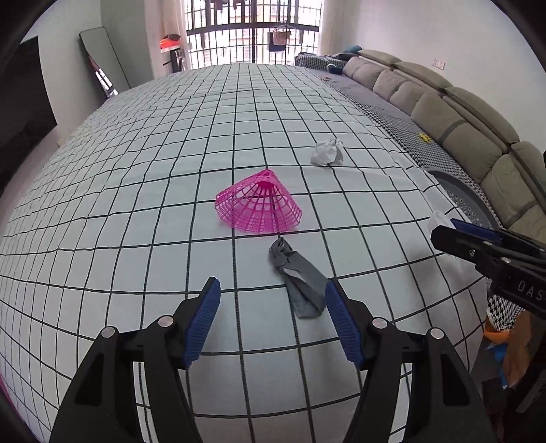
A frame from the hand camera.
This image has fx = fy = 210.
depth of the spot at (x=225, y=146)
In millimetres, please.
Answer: 268
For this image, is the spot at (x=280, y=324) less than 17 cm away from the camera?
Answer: Yep.
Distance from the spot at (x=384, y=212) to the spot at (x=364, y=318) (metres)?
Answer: 0.158
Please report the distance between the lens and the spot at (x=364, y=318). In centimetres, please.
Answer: 7.8
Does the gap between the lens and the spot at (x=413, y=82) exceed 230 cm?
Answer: Nope.
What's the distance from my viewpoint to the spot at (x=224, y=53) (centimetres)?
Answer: 264.4
